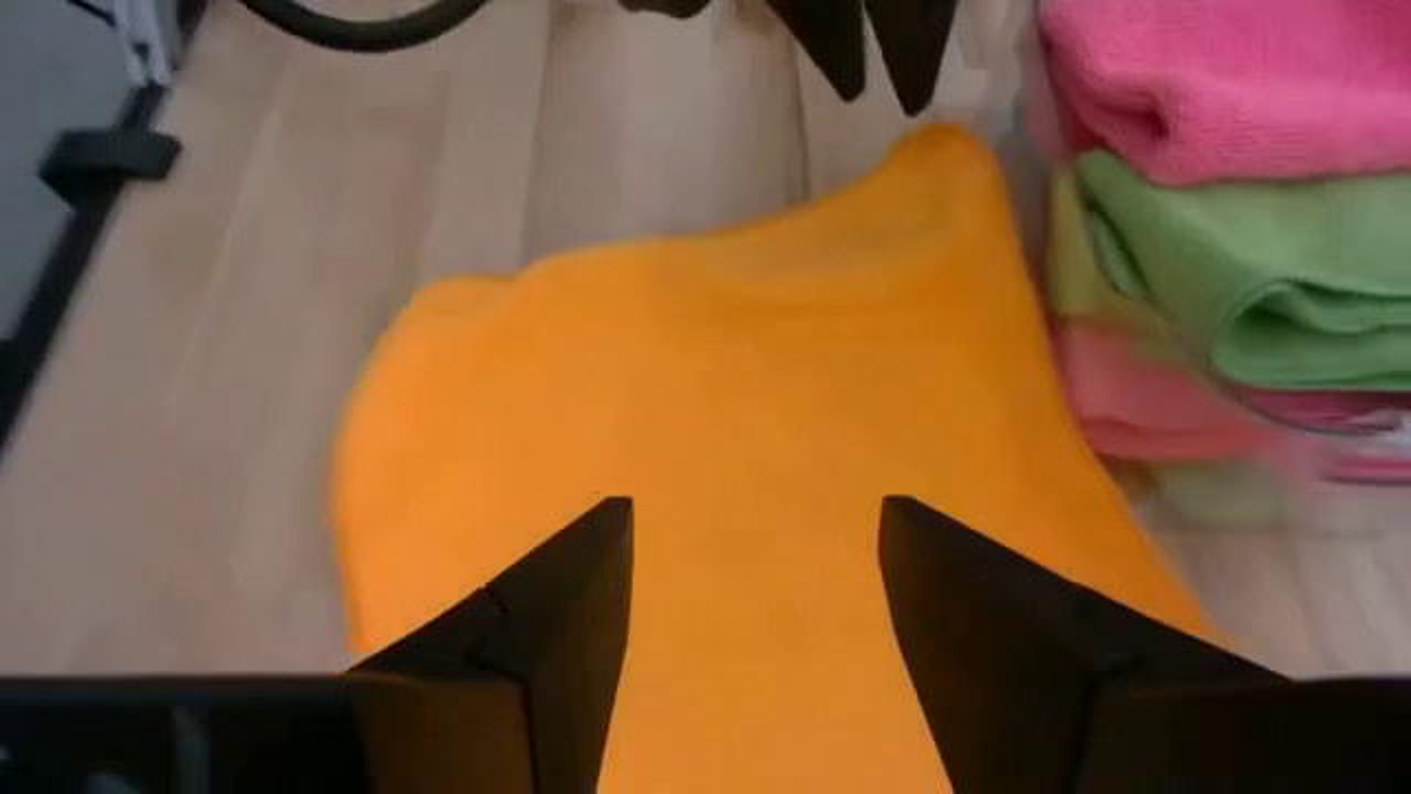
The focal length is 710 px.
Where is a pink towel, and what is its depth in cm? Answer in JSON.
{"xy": [1154, 417], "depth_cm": 24.2}
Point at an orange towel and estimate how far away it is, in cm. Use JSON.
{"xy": [777, 371], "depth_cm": 30.4}
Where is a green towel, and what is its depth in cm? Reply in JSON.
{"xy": [1266, 263], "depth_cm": 20.9}
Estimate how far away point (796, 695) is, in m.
0.246
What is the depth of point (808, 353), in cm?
30.6
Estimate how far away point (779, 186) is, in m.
0.354
